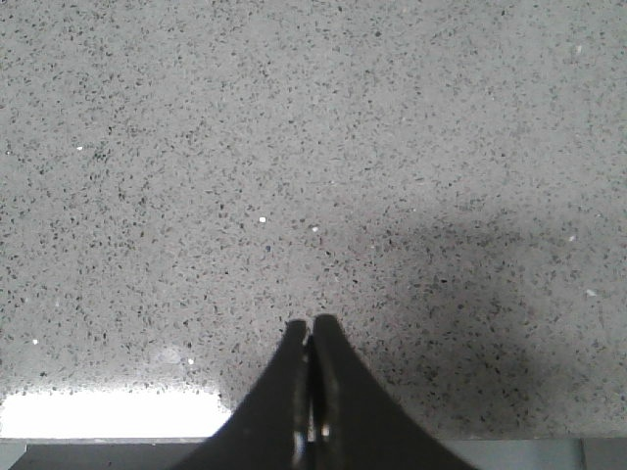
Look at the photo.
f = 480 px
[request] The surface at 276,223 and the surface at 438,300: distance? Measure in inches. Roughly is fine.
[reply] Approximately 4 inches
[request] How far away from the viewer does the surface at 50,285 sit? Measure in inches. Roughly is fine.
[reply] Approximately 10 inches
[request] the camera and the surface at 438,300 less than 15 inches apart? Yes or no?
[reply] Yes
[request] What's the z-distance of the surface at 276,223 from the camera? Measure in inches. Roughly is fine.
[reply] Approximately 10 inches
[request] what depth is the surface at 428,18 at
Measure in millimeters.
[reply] Approximately 282 millimeters
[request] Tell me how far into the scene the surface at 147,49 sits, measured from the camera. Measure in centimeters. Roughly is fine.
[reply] Approximately 28 centimeters
